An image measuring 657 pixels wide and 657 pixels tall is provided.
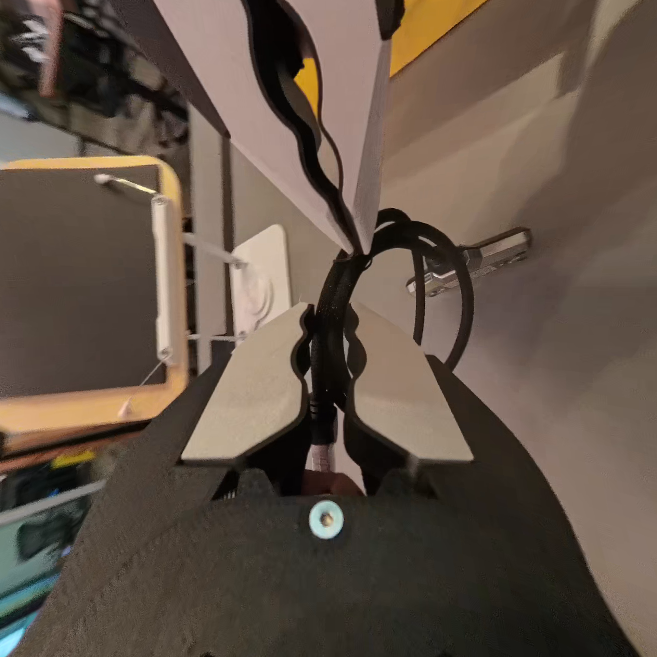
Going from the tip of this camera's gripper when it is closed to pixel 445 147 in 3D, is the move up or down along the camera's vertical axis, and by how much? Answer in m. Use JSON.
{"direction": "up", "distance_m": 0.178}

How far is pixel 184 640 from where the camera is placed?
0.122 ft

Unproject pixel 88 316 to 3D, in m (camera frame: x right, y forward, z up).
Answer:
(-0.294, 0.337, 0.014)

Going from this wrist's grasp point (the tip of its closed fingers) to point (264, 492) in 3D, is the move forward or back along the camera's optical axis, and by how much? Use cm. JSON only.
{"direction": "back", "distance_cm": 8.7}

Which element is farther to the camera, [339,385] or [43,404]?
[43,404]

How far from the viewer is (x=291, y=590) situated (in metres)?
0.041

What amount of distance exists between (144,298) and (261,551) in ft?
1.230

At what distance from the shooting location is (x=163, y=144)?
8.757ft

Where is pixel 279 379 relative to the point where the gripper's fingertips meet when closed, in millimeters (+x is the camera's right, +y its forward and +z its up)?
(-15, -59, -26)

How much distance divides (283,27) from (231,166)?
55.7 cm

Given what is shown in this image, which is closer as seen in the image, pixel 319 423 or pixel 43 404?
pixel 319 423

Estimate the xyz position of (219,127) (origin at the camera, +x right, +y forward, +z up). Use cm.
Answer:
(-3.8, 9.7, 7.1)

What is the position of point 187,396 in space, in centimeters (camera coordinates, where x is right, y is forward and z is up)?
(-4.0, 7.8, -1.9)

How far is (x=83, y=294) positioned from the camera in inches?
13.36

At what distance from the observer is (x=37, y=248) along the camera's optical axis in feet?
1.128

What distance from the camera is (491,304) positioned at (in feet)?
0.854

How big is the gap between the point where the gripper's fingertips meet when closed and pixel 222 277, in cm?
51.2

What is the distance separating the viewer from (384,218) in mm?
137

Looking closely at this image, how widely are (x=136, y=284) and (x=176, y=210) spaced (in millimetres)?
109

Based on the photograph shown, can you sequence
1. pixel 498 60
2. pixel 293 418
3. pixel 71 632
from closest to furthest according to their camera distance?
pixel 71 632
pixel 293 418
pixel 498 60

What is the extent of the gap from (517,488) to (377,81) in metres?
0.112

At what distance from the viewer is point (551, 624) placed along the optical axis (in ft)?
0.126

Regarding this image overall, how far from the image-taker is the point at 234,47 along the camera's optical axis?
0.083 m

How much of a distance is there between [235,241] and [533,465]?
0.585 metres

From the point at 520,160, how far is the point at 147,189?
411 mm

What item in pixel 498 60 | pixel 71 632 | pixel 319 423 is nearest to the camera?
pixel 71 632

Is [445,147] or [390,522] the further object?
[445,147]
